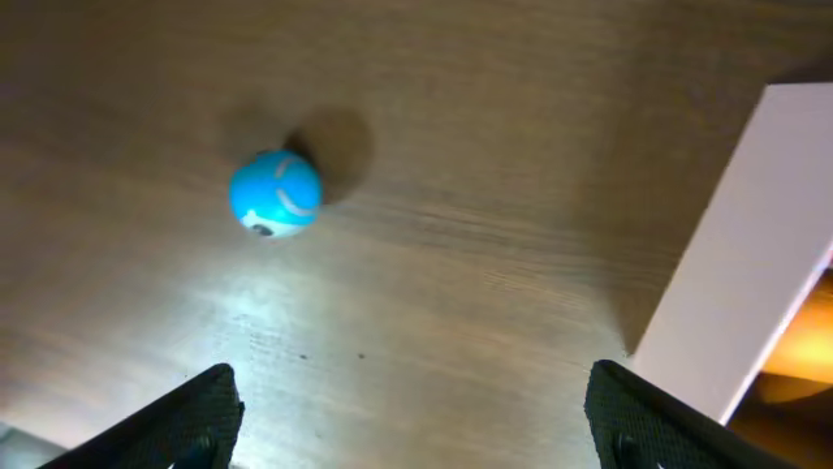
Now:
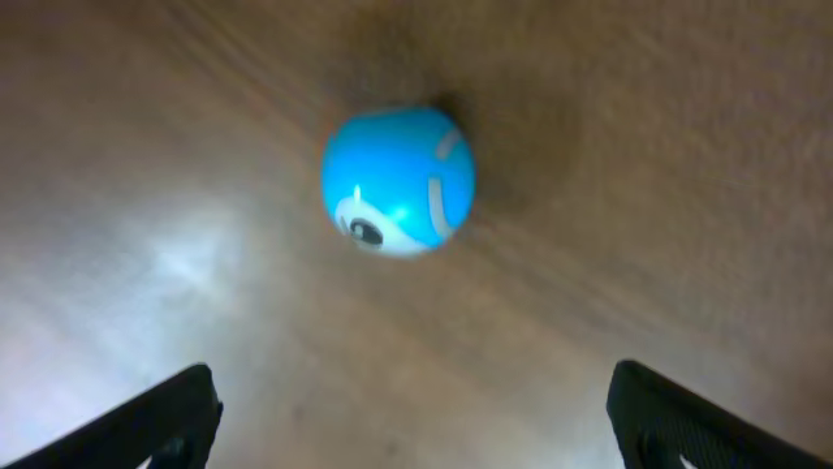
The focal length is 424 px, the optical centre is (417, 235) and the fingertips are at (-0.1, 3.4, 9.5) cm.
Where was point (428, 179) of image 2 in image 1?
[276, 190]
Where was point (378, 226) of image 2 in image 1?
[267, 224]
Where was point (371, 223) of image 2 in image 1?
[263, 224]
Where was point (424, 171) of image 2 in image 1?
[274, 187]
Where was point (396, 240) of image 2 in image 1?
[279, 228]
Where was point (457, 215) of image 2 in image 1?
[310, 202]
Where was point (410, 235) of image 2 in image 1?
[285, 222]
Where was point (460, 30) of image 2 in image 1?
[284, 95]
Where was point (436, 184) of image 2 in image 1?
[281, 191]
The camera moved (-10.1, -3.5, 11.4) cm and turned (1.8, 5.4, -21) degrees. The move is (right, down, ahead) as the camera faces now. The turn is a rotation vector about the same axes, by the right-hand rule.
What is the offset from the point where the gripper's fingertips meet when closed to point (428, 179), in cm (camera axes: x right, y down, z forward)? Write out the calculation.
In image 1: (276, 190)
Lens distortion: small
With the camera's turn undone = (276, 190) rotated by (-1.8, -5.4, 21) degrees = (256, 146)
Parallax in x = 256 − 428 = -172 px
Pixels from centre = 256 − 417 = -161 px
Depth = (focal length × move right − pixels from centre × move ahead) ÷ parallax = (424 × (-10.1) − (-161) × 11.4) ÷ (-172) = (-4282.4 − (-1835.4)) ÷ (-172) = -2447 ÷ (-172) = 14.2 cm
Right of the camera = (x − centre x) × depth ÷ focal length = (428 − 417) × 14.2 ÷ 424 = 0.4 cm
Down from the camera = (y − centre y) × depth ÷ focal length = (179 − 235) × 14.2 ÷ 424 = -1.9 cm
Offset = (right, down, depth) − fingertips = (0.4, -1.9, 14.2) − (-0.1, 3.4, 9.5) = (0.5, -5.3, 4.7) cm
Would closing now pinch that exact spot? no
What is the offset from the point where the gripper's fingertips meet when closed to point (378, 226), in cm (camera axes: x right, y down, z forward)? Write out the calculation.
In image 1: (267, 224)
Lens distortion: small
With the camera's turn undone = (267, 224) rotated by (-1.8, -5.4, 21) degrees = (234, 175)
Parallax in x = 234 − 378 = -144 px
Pixels from centre = 234 − 417 = -183 px
Depth = (focal length × move right − pixels from centre × move ahead) ÷ parallax = (424 × (-10.1) − (-183) × 11.4) ÷ (-144) = (-4282.4 − (-2086.2)) ÷ (-144) = -2196.2 ÷ (-144) = 15.3 cm
Right of the camera = (x − centre x) × depth ÷ focal length = (378 − 417) × 15.3 ÷ 424 = -1.4 cm
Down from the camera = (y − centre y) × depth ÷ focal length = (226 − 235) × 15.3 ÷ 424 = -0.3 cm
Offset = (right, down, depth) − fingertips = (-1.4, -0.3, 15.3) − (-0.1, 3.4, 9.5) = (-1.3, -3.7, 5.8) cm
Would closing now pinch that exact spot? no
